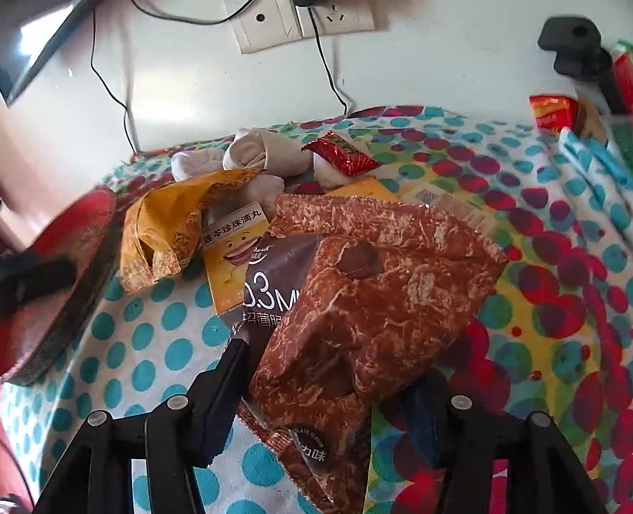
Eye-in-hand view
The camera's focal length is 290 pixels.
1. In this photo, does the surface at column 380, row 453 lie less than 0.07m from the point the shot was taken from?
nope
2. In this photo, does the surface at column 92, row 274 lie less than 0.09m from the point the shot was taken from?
nope
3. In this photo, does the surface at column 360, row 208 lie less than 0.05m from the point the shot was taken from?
nope
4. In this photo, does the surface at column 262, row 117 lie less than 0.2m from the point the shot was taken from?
nope
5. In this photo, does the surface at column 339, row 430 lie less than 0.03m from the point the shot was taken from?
nope
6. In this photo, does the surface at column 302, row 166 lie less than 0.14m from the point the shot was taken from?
nope
